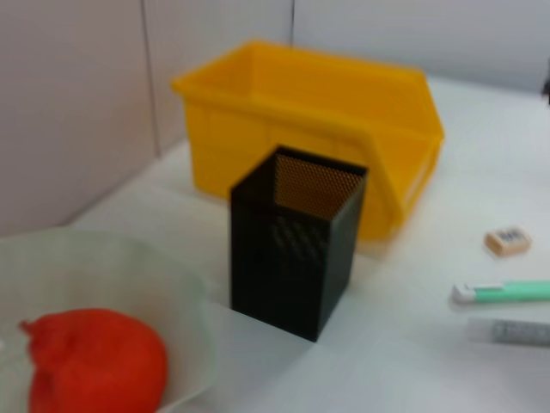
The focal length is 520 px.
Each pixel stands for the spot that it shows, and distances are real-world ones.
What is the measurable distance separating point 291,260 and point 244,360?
0.262 feet

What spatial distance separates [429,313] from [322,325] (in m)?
0.09

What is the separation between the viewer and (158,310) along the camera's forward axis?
13.89 inches

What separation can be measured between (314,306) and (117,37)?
29.6cm

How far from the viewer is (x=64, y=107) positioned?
43.3cm

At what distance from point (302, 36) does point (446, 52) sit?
0.23 meters

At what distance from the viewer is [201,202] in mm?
514

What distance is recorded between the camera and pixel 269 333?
1.250 feet

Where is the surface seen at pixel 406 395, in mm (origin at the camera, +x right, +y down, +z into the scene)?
(88, 121, 341)

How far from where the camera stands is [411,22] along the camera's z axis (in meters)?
0.80

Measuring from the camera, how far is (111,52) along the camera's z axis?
0.47m

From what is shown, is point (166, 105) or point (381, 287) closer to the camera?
point (381, 287)

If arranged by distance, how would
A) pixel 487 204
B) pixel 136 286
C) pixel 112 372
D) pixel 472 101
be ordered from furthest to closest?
1. pixel 472 101
2. pixel 487 204
3. pixel 136 286
4. pixel 112 372

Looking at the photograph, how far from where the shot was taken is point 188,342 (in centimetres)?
31.9

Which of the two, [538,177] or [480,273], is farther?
[538,177]

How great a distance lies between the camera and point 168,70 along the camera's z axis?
1.815 ft

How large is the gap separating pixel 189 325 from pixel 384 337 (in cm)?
14.4

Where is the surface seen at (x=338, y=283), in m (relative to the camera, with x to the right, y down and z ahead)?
(0.050, 0.054, 0.381)

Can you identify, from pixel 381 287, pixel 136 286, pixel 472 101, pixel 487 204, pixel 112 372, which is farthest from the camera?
pixel 472 101

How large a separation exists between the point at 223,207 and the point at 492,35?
530 mm

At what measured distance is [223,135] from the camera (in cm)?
46.4

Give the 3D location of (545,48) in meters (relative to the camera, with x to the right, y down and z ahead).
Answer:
(0.405, -0.236, 0.777)
